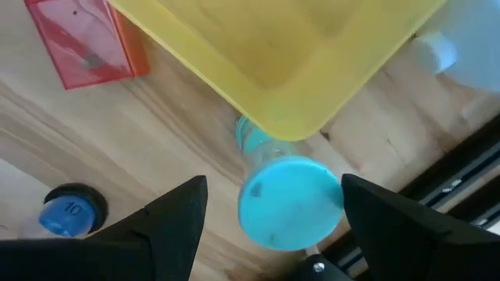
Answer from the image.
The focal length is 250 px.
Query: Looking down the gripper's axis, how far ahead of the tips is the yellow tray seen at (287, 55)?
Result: approximately 8.6 cm
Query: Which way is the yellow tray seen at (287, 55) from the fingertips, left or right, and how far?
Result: 1.2 cm right
